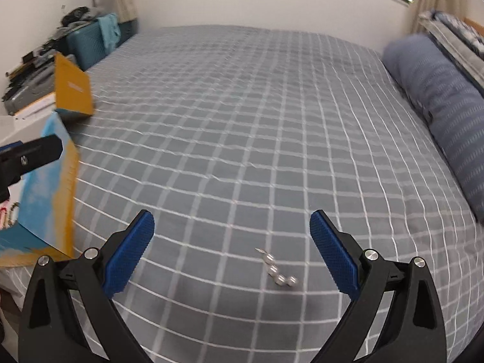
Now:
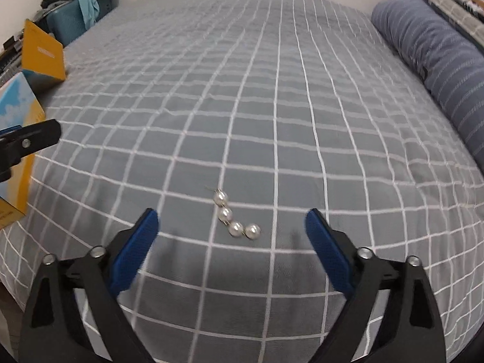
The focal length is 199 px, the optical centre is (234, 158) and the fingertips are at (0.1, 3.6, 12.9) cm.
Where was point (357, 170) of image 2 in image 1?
[364, 230]
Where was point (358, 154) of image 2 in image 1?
[366, 216]
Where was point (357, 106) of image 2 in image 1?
[369, 169]
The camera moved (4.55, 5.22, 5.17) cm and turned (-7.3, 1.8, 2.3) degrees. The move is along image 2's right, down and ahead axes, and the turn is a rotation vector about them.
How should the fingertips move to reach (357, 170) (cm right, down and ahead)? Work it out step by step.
Match in image 1: (364, 230)
Lens distortion: too large to triangulate
Estimated depth ≈ 18.5 cm
Right of the camera ≈ 13.3 cm
Down from the camera ≈ 1.2 cm
From the fingertips = (right, down, depth) − fingertips = (13.3, 1.2, 18.5) − (0.1, 3.6, 12.9) = (13.2, -2.4, 5.6) cm
Between the fingers? no
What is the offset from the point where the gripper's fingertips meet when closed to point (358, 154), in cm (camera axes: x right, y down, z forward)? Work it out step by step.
Match in image 1: (366, 216)
Lens distortion: too large to triangulate
Estimated depth ≈ 19.8 cm
Right of the camera ≈ 14.4 cm
Down from the camera ≈ -0.5 cm
From the fingertips = (right, down, depth) − fingertips = (14.4, -0.5, 19.8) − (0.1, 3.6, 12.9) = (14.3, -4.1, 6.9) cm
Between the fingers? no
